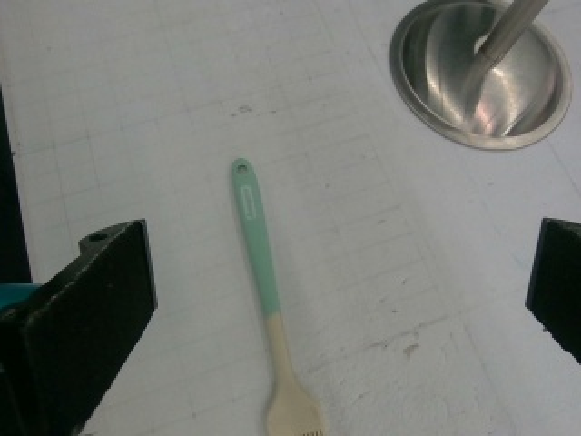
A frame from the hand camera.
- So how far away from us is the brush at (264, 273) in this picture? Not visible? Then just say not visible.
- 25.3 cm
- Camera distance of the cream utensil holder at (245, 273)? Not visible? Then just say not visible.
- not visible
